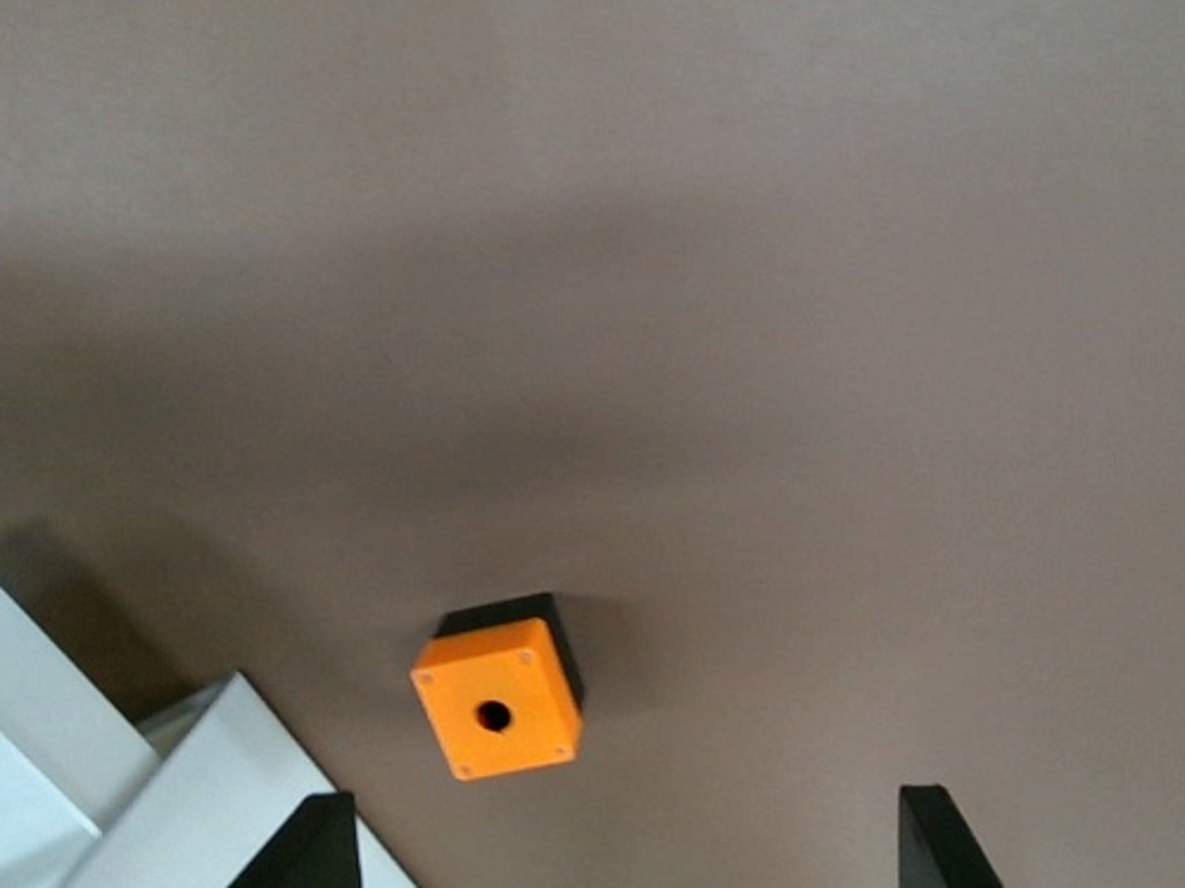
Would the orange box seen at (497, 675) go between two walls 6 inches apart? Answer yes or no. -> yes
the depth at the orange box seen at (497, 675)? (Unit: inches) Reply in plain English. -> Close to 19.9 inches.
